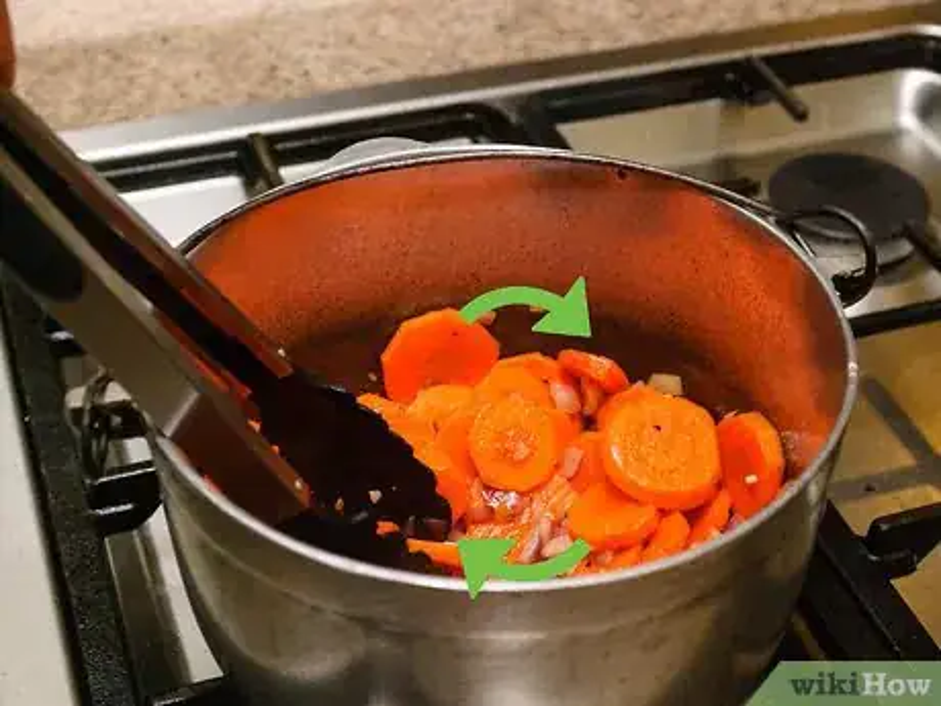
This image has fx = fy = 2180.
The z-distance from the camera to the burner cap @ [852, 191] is 87 centimetres.
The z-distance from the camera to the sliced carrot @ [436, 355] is 74 centimetres.
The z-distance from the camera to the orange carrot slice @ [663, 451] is 69 centimetres.
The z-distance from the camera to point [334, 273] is 73 centimetres.
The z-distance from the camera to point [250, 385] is 63 centimetres.
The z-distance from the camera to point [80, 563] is 68 centimetres.
